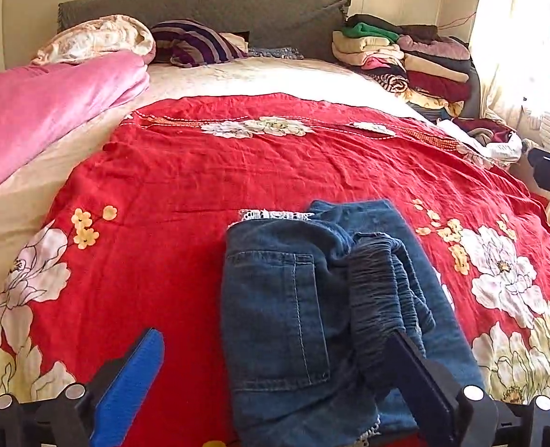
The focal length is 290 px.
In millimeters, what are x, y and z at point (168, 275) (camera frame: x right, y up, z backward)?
(-92, -44, -236)

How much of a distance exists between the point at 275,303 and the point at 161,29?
1.74 metres

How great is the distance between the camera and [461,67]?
4.786 ft

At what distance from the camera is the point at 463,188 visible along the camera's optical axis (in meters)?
0.44

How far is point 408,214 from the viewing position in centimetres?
34.5

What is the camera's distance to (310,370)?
15.2cm

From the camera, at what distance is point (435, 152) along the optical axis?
0.52 metres

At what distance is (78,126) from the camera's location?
0.57 meters

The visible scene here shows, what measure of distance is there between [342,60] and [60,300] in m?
2.08

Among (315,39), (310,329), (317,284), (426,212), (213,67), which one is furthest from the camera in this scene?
(315,39)

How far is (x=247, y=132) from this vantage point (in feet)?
1.60

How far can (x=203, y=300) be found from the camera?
0.728 feet

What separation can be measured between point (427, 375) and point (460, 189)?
47.2 cm

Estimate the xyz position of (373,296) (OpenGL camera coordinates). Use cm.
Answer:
(6.2, -4.4, -16.9)

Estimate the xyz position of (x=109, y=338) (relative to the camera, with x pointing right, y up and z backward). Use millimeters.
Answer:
(-126, -84, -181)

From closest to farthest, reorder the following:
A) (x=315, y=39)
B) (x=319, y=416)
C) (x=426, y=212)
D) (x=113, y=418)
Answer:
1. (x=113, y=418)
2. (x=319, y=416)
3. (x=426, y=212)
4. (x=315, y=39)

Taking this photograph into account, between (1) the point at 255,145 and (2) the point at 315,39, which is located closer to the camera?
(1) the point at 255,145

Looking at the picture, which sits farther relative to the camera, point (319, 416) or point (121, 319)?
point (121, 319)

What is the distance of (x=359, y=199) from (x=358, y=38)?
1731mm

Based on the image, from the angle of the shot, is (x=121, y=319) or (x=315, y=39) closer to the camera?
(x=121, y=319)

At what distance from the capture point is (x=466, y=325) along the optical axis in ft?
0.73

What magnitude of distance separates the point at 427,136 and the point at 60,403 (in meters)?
0.76

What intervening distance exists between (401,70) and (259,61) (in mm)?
873
